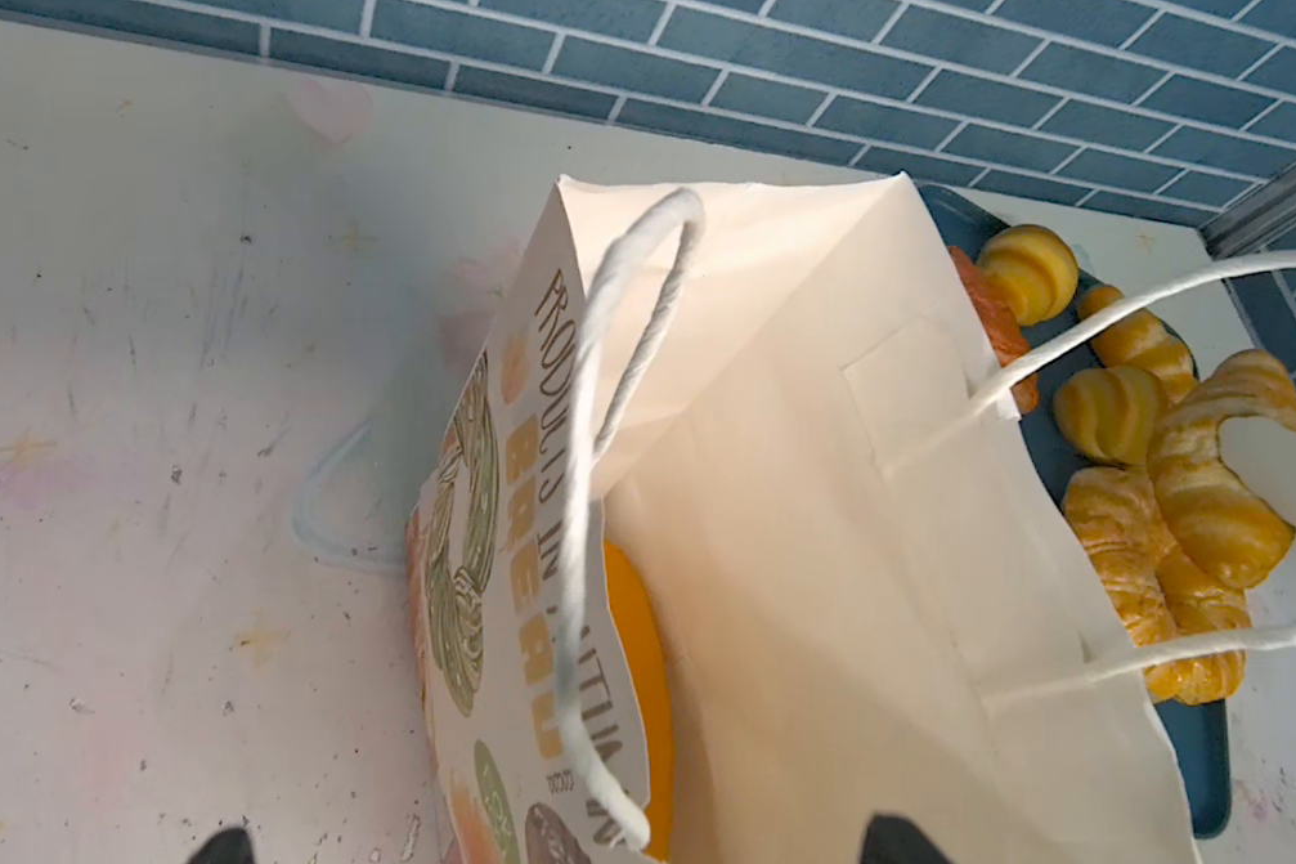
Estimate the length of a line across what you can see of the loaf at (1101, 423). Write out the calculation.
Real span ≈ 6.2 cm
Opposite edges: (1087, 455), (1127, 367)
Span in the image = √((1127 − 1087)² + (455 − 367)²) = 97 px
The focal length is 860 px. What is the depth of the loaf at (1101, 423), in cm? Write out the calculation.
Distance from the camera = focal length × real span ÷ span in the image = 860 × 6.2 ÷ 97 = 55.0 cm
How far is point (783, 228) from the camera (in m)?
0.258
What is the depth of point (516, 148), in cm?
58.9
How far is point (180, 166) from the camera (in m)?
0.496
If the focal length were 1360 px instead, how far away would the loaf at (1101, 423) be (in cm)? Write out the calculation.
Distance from the camera = focal length × real span ÷ span in the image = 1360 × 6.2 ÷ 97 = 86.9 cm
